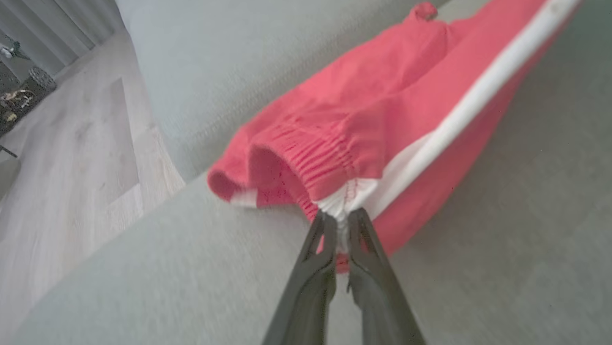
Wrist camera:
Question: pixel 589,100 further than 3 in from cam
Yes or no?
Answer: Yes

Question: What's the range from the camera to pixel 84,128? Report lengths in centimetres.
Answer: 166.3 cm

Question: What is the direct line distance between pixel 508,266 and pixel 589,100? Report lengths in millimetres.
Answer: 116 mm

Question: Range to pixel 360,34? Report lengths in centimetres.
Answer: 44.6 cm

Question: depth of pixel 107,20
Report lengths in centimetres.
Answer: 293.5 cm

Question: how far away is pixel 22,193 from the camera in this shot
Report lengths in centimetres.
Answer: 147.5 cm

